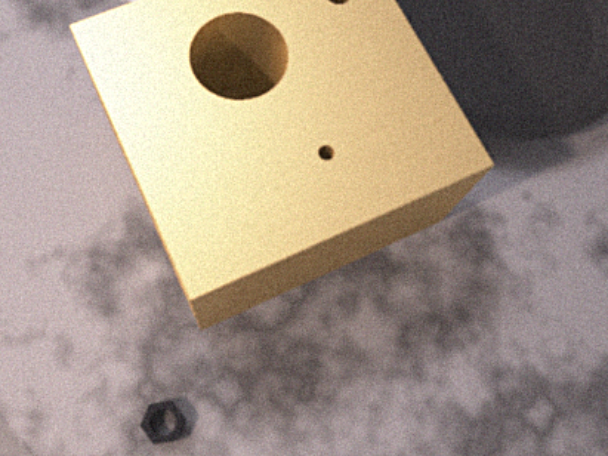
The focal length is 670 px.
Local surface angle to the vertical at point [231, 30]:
0 degrees
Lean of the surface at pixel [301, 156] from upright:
90 degrees
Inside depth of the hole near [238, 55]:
6.2 cm
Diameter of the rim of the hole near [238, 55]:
3.8 cm
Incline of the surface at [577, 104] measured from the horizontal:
30 degrees
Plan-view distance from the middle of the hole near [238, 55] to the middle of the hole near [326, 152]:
5.1 cm
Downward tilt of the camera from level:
72 degrees
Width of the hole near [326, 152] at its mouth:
0.6 cm
